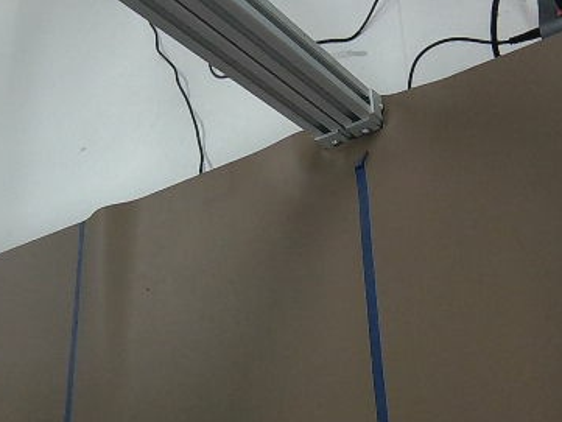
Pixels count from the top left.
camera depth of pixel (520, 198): 55.5 cm.
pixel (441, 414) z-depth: 53.9 cm.
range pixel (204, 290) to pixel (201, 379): 9.0 cm.
